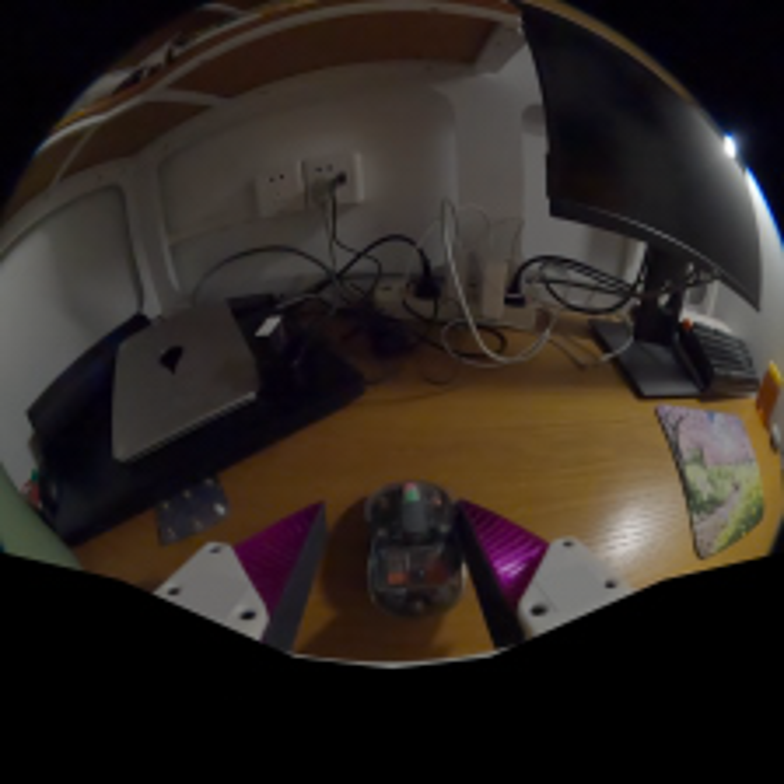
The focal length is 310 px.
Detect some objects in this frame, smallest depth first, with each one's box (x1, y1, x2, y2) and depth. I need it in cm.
silver laptop: [112, 304, 259, 462]; 27.5 cm
white wall socket: [304, 150, 364, 206]; 36.5 cm
white cable: [441, 200, 556, 364]; 36.9 cm
white wall socket: [256, 161, 304, 217]; 38.5 cm
black cable: [329, 175, 441, 298]; 41.3 cm
white power strip: [374, 276, 536, 329]; 43.5 cm

